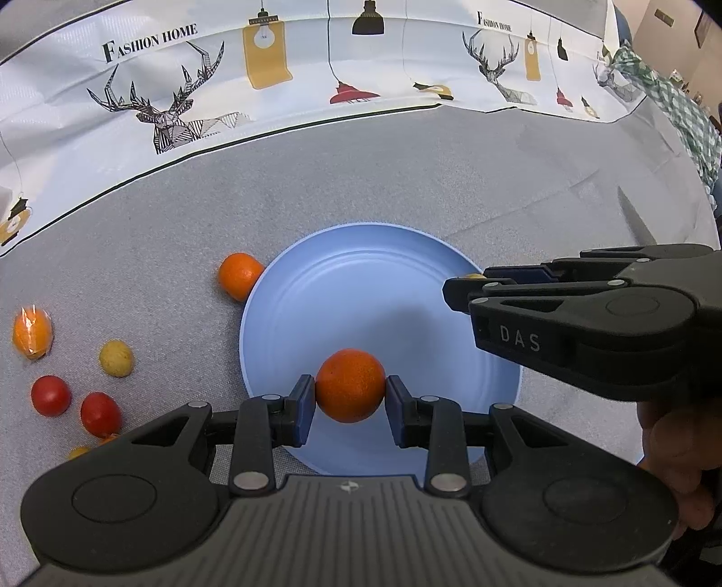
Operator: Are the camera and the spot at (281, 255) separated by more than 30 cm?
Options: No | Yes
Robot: No
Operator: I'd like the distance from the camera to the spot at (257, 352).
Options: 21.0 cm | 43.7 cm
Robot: 21.0 cm
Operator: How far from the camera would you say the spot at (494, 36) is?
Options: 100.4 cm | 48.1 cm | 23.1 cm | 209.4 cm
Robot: 48.1 cm
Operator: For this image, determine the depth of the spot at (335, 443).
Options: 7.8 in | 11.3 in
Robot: 7.8 in
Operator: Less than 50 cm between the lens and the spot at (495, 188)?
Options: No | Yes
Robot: Yes
